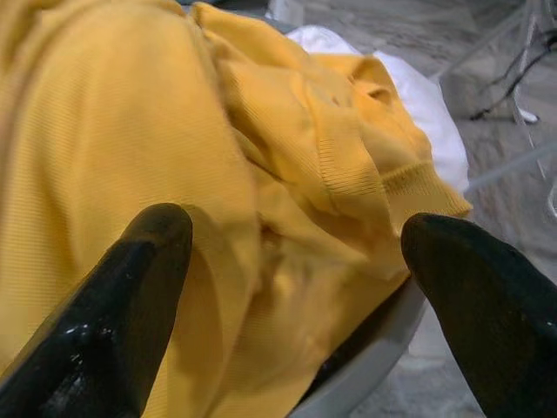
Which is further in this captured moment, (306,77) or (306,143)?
(306,77)

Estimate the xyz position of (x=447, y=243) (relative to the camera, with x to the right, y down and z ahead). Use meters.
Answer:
(0.040, 0.008, 0.084)

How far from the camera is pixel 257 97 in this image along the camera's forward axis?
5.59 inches

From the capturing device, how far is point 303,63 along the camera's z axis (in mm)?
187

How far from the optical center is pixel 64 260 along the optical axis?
10.2 cm

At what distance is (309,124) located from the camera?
136 mm

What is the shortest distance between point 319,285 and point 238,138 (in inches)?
2.66

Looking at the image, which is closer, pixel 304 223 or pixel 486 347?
pixel 486 347

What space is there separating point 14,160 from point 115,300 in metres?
0.08

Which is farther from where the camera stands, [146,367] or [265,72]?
[265,72]

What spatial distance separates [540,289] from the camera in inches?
2.49

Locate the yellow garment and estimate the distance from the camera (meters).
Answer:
(262, 174), 0.140 meters

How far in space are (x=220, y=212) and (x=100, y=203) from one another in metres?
0.04

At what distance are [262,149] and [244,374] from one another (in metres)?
0.08

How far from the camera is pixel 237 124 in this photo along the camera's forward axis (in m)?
0.14

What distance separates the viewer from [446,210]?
142mm

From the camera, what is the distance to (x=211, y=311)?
0.11m

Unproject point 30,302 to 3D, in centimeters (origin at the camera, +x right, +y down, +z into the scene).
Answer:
(-6.9, 2.6, 9.8)
